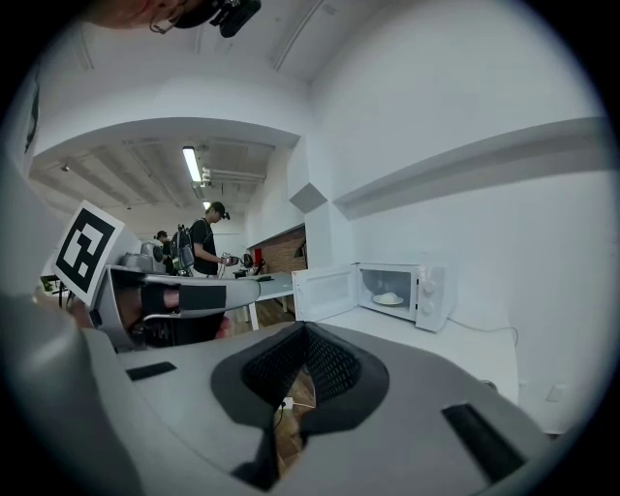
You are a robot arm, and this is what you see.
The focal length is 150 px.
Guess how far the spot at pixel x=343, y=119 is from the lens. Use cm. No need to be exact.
91 centimeters
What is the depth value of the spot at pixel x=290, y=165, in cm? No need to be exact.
135 centimeters
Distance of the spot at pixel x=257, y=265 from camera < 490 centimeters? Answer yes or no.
yes
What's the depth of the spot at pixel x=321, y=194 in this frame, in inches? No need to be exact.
43 inches
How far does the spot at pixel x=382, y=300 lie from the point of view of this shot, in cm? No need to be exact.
66 centimeters
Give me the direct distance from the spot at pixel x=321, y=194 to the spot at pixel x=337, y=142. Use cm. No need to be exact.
45 centimeters
